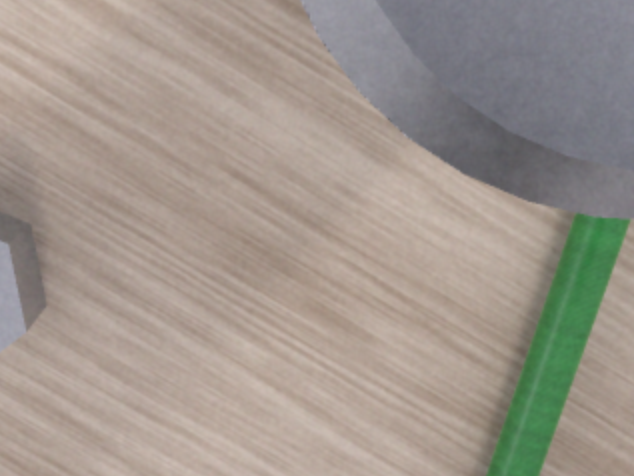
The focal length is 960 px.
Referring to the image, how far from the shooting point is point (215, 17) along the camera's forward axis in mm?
190

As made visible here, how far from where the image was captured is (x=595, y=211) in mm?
67

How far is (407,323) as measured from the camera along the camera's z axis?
0.207m

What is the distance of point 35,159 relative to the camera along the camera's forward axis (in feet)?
0.645

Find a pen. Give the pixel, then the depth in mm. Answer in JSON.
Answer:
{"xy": [545, 381], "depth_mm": 201}

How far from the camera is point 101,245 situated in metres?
0.202

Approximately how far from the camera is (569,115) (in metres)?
0.062
